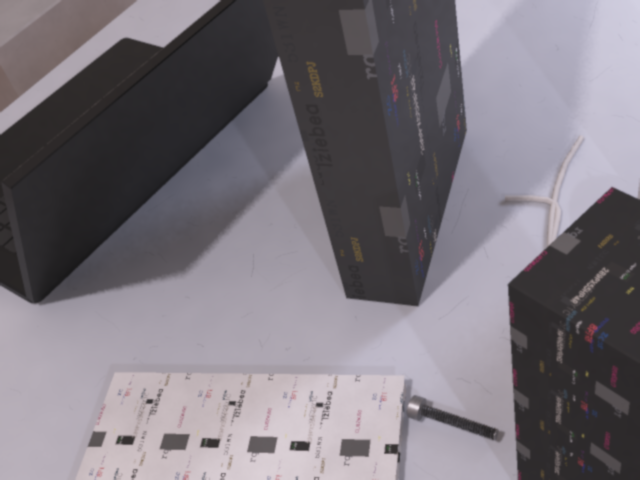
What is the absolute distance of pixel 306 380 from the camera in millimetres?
545

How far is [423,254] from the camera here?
1.914 feet

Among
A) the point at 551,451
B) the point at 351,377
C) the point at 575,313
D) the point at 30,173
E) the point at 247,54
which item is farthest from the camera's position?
the point at 247,54

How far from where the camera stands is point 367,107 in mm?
457

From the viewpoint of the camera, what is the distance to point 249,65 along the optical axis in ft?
2.349

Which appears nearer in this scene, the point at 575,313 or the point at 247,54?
the point at 575,313

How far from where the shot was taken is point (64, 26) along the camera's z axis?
5.411ft

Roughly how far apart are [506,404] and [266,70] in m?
0.407

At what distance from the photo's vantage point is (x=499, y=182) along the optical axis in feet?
2.142

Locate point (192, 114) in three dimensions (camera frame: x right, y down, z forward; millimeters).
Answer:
(-106, -105, 674)

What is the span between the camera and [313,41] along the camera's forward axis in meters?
0.434

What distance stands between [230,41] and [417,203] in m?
0.206

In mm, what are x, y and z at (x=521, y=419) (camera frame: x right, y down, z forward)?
(103, 91, 411)

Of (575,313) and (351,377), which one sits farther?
(351,377)

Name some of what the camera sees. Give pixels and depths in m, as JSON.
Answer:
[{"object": "bolt", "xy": [444, 417], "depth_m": 0.506}]

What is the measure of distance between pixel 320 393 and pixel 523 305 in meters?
0.226

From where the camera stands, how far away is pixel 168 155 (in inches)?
27.28

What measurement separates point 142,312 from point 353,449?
8.64 inches
